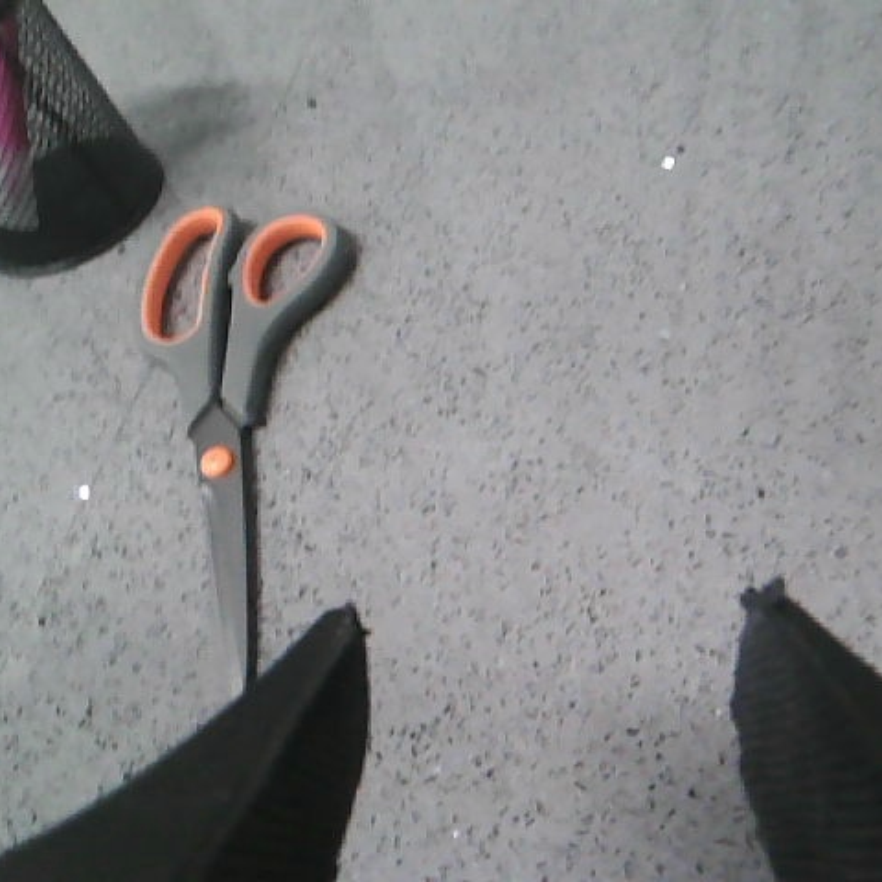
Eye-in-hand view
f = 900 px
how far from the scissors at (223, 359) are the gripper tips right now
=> 0.233 m
